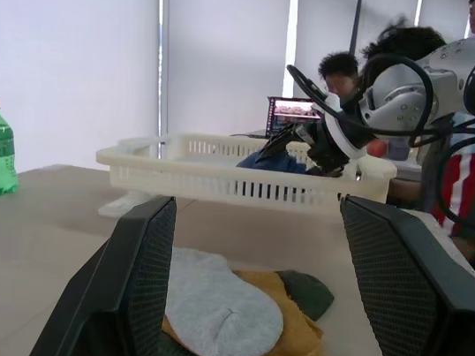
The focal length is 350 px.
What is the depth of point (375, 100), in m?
0.363
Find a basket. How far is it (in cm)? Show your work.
Pixel: (237, 175)
Edges: (98, 151), (386, 191)
Size in pixels = √((386 − 98)² + (191 − 151)²) = 291 px
Actual size ≈ 38.1 cm
Depth = focal length × actual size / size in pixels = 350 × 38.1 / 291 = 45.8 cm
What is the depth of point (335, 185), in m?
0.380
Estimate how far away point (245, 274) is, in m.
0.365
